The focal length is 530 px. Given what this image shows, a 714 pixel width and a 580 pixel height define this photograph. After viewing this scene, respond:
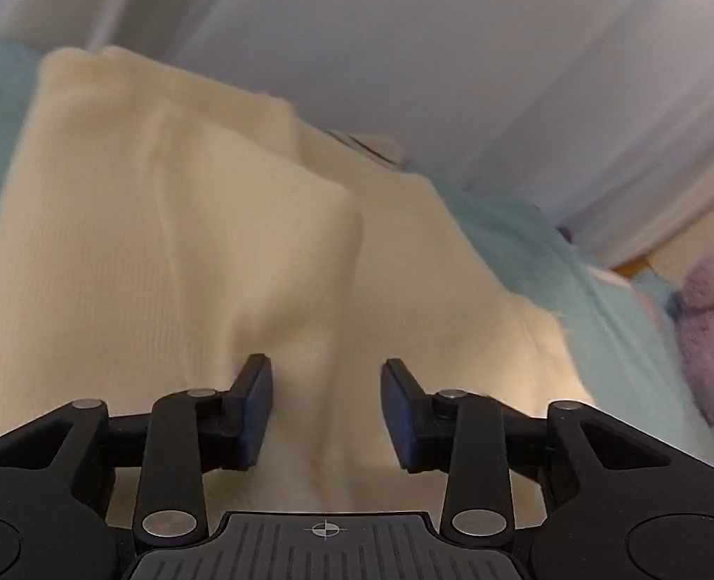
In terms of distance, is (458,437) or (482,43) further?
(482,43)

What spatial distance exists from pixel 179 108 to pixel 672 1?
494mm

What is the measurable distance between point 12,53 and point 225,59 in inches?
7.32

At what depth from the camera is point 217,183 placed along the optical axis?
0.18 m

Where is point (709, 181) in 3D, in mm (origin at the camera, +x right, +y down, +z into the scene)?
(545, -152, 665)

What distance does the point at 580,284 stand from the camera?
45.0 cm

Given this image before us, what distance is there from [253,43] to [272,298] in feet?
1.00

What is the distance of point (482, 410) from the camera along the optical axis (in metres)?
0.10

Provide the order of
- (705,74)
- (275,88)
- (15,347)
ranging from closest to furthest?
1. (15,347)
2. (275,88)
3. (705,74)

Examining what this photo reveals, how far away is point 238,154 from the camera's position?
0.18m

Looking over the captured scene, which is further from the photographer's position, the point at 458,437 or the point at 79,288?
the point at 79,288

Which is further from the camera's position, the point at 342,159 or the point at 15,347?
the point at 342,159

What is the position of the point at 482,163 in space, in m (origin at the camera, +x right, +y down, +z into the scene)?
(0.143, -0.141, 0.573)

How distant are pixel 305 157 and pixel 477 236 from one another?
0.533ft

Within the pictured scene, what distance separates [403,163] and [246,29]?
0.17 m

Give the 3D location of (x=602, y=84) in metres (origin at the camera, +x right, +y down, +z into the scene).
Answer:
(0.266, -0.213, 0.490)

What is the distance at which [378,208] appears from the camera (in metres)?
0.32

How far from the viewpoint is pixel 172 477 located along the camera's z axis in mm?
73

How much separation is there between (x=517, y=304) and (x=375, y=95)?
24.7 centimetres

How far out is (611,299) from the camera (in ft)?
1.53

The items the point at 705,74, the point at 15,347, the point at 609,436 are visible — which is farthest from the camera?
the point at 705,74

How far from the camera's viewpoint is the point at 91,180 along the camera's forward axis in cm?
16.3

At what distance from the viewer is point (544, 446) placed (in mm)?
94
